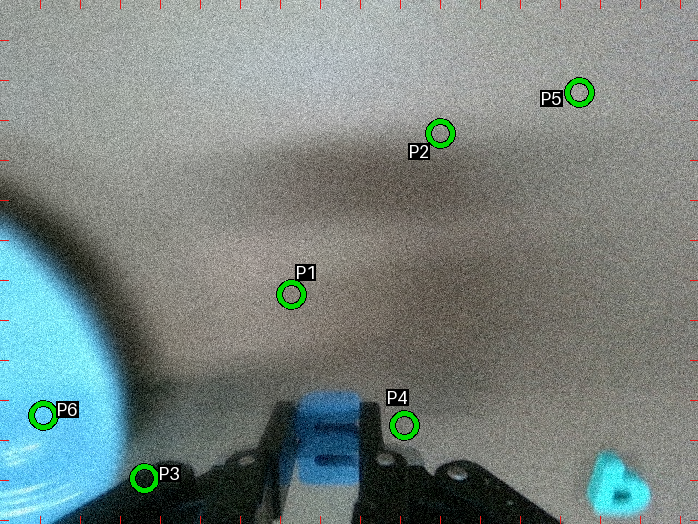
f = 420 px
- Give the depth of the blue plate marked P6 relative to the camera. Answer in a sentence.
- It's about 0.187 m away.
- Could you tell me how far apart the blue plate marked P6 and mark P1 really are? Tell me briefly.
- ~0.126 m
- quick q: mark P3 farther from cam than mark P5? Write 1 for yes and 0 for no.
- 0
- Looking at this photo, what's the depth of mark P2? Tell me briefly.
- Roughly 0.153 m.
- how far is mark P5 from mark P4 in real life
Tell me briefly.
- About 0.154 m apart.
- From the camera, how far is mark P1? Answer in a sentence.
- It's roughly 0.175 m from the lens.
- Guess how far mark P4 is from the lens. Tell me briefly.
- 0.196 m or so.
